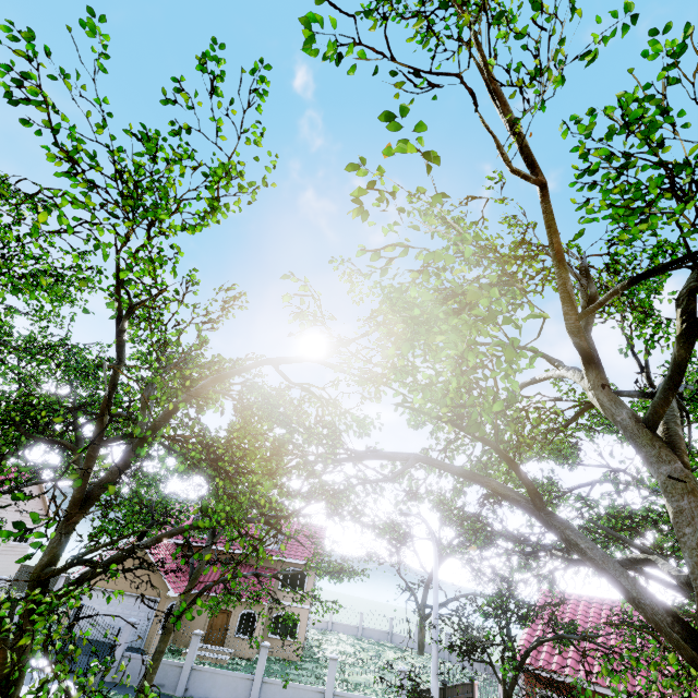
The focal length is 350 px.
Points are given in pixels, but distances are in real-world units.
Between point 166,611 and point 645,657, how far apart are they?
26984 mm

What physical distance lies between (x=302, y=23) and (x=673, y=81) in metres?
4.13

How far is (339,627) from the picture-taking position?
40.0 meters

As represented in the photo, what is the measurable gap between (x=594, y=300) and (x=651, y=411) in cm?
260

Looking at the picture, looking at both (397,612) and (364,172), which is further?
(397,612)

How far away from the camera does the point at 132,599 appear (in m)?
22.7

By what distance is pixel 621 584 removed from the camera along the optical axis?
408cm

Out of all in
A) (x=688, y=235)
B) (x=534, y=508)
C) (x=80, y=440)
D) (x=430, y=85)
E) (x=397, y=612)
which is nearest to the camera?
(x=688, y=235)

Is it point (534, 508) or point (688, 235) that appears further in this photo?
point (534, 508)

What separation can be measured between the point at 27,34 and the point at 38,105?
77 centimetres

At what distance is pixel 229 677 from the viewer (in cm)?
1784

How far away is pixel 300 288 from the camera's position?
4.39 meters

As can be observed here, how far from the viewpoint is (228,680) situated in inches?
701

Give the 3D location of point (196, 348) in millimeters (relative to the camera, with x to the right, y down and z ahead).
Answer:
(-2880, -10, 6605)

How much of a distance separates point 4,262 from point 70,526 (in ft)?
30.4

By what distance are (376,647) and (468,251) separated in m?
44.8

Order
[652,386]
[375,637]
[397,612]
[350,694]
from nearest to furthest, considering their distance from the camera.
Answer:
[652,386] → [350,694] → [375,637] → [397,612]

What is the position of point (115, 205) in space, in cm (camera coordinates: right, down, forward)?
(-418, -257, 624)

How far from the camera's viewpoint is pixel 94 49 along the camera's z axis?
435 centimetres

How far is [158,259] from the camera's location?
519 centimetres

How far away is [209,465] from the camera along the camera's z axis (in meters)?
9.11

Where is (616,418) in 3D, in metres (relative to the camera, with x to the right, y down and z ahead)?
(3.89, 1.01, 5.07)

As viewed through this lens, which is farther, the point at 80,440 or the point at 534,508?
the point at 80,440
